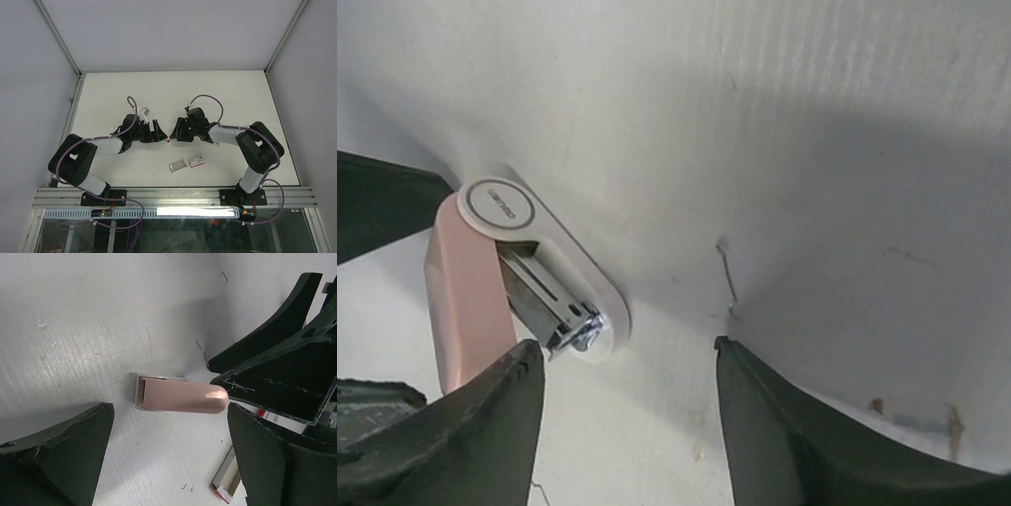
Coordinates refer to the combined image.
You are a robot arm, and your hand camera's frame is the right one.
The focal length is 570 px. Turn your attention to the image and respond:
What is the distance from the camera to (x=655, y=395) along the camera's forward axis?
173 millimetres

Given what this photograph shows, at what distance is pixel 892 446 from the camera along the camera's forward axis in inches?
3.18

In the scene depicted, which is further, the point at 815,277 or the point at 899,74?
the point at 815,277

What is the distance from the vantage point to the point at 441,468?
0.069 meters

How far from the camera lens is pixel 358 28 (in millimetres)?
213

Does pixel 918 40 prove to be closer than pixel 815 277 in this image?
Yes

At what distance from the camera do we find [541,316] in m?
0.163

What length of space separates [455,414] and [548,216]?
94mm

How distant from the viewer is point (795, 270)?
134 mm

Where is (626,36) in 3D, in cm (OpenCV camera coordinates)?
(-1.2, -5.3, 14.3)

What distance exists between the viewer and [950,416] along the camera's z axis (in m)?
0.122

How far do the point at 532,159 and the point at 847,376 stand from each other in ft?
0.362

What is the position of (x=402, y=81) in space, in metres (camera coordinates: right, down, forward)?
(-0.099, -0.063, 0.205)

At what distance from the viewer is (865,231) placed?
0.122m

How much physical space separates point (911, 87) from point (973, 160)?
1.7cm

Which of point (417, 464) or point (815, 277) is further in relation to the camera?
point (815, 277)

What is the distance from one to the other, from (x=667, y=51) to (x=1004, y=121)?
7.2 cm

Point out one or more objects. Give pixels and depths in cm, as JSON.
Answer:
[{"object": "metal magazine", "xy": [550, 302], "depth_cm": 16.3}]
